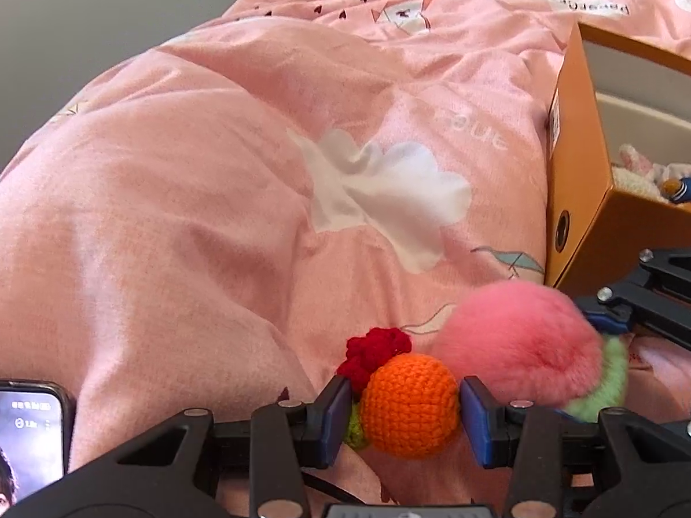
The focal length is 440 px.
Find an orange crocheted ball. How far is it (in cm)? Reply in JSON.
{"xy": [407, 407], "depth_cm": 13.9}
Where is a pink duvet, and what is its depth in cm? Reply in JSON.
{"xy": [308, 172], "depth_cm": 26.2}
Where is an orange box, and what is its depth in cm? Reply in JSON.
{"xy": [665, 103], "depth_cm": 32.9}
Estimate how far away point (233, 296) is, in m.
0.146
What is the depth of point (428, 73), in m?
0.362
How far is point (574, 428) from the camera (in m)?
0.096
